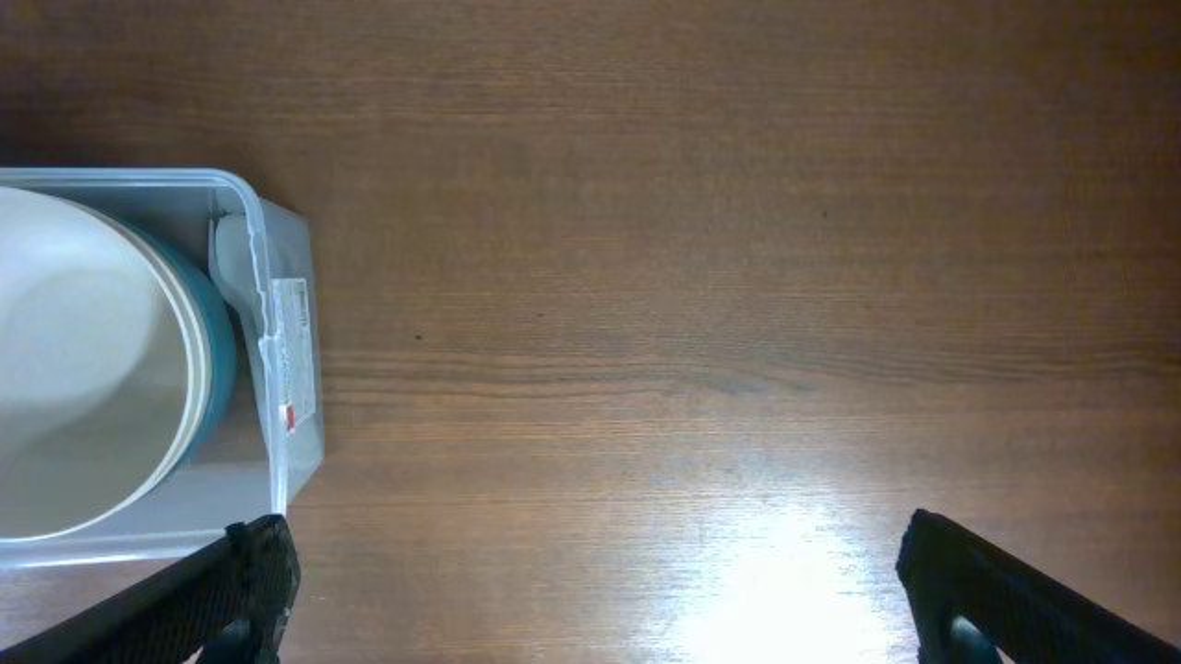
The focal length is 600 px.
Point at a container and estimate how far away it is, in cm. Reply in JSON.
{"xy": [194, 205], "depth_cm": 36.6}
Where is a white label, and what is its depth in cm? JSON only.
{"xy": [288, 288], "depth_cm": 32.3}
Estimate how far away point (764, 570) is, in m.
0.42
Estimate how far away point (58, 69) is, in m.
0.35
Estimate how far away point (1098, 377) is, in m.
0.43
